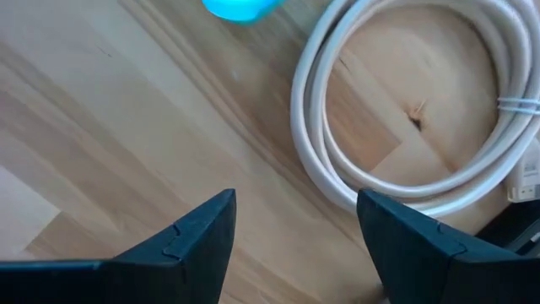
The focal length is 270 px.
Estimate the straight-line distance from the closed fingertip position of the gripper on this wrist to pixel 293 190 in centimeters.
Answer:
6.0

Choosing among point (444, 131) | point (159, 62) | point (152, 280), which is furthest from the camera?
point (444, 131)

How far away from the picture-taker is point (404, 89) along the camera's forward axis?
15.9cm

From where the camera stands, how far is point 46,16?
5.33 inches

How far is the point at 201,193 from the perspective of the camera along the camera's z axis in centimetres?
16.3

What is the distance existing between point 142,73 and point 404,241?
0.144 metres

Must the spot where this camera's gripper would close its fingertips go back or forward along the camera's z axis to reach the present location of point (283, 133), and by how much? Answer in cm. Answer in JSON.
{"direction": "forward", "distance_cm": 5.1}

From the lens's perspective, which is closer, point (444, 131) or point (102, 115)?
point (102, 115)

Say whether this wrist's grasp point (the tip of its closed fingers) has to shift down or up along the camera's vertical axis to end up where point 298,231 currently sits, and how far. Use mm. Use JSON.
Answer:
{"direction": "down", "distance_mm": 32}

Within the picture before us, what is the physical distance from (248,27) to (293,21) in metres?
0.024

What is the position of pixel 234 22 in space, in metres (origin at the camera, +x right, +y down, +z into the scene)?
(-0.022, -0.069, 0.146)

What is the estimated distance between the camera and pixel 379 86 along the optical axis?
15.7cm

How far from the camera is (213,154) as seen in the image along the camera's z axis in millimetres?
159

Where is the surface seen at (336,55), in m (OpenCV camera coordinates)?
(0.032, -0.051, 0.142)

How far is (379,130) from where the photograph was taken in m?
0.165

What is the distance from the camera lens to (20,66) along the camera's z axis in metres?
0.139

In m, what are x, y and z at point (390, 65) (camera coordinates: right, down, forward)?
(0.065, -0.049, 0.155)

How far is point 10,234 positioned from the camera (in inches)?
6.14

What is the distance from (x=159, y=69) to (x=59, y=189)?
9.0cm

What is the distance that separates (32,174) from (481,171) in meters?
0.254

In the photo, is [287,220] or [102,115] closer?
[102,115]

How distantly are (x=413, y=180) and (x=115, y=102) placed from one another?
183 millimetres

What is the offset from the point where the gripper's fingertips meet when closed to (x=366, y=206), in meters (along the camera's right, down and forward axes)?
(0.022, 0.001, -0.012)

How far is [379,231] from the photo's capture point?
89 millimetres

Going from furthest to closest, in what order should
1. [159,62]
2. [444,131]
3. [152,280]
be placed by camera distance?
[444,131] → [159,62] → [152,280]

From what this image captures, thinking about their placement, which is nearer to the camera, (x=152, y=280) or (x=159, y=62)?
(x=152, y=280)
